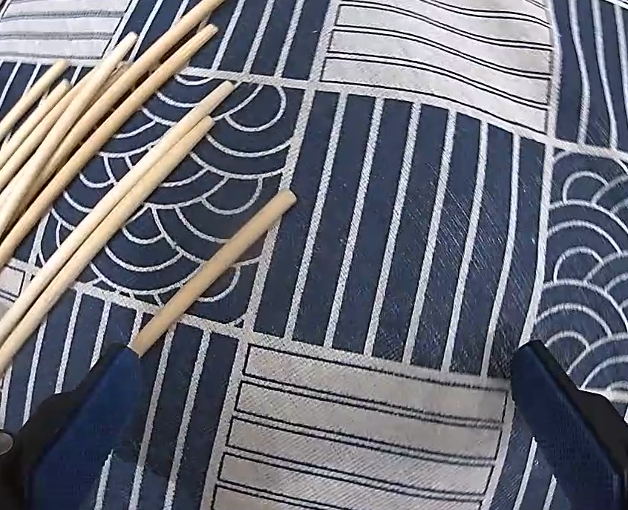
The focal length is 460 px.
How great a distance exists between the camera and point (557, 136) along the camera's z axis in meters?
0.123

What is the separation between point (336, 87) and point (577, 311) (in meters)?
0.097

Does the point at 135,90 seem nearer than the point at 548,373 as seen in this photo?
No

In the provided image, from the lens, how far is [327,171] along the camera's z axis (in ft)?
0.412

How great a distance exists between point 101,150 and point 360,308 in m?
0.093

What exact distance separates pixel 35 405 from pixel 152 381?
0.045 meters

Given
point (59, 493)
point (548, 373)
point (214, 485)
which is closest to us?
point (59, 493)

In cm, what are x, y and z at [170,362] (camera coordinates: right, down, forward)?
(-4.0, 3.0, 12.0)

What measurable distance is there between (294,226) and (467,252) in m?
0.048

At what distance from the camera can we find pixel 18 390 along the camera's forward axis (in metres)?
0.121

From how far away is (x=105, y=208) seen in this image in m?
0.126

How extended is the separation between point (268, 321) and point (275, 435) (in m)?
0.031

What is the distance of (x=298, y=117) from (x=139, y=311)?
0.072 meters

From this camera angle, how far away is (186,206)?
0.415 ft

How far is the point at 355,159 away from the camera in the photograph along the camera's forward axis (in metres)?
0.126

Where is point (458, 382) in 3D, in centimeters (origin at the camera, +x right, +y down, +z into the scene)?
(3.8, 3.5, 11.4)

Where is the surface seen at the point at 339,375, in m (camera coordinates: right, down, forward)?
(0.007, 0.032, 0.117)

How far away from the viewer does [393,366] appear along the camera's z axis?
116 millimetres

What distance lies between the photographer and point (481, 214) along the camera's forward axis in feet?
0.397

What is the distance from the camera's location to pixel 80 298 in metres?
0.124

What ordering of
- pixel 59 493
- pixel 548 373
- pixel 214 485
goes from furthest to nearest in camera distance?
pixel 214 485
pixel 548 373
pixel 59 493

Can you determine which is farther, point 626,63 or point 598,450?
point 626,63

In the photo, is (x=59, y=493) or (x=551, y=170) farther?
(x=551, y=170)
